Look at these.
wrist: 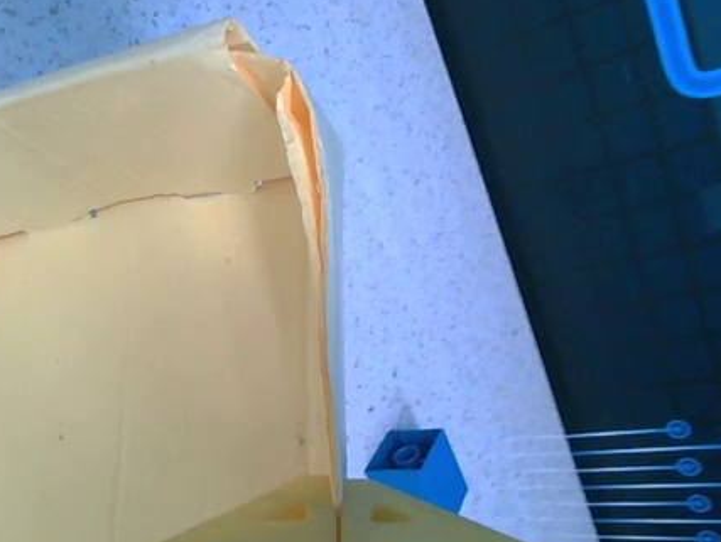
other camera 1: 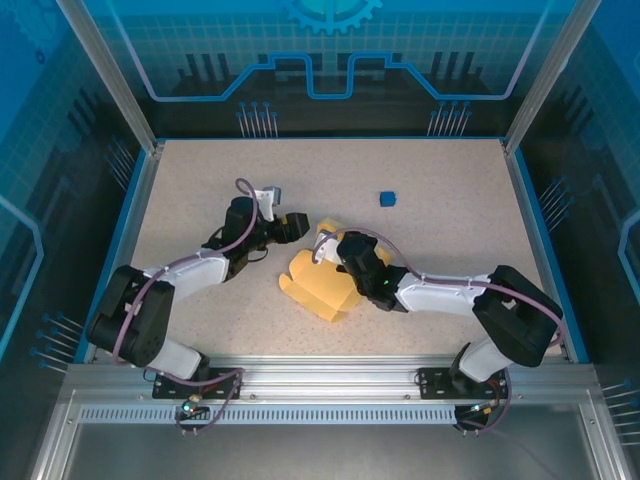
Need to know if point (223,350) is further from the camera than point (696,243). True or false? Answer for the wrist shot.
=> false
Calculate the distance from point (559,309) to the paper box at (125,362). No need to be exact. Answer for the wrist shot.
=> 19 inches
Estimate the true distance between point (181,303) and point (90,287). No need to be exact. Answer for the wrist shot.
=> 1 inch
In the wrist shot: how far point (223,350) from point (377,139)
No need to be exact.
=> 11 inches
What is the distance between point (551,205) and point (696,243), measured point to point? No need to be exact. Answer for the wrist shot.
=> 4 inches
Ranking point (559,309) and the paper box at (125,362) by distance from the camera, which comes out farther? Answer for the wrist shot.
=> point (559,309)
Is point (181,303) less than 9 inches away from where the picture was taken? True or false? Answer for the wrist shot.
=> true
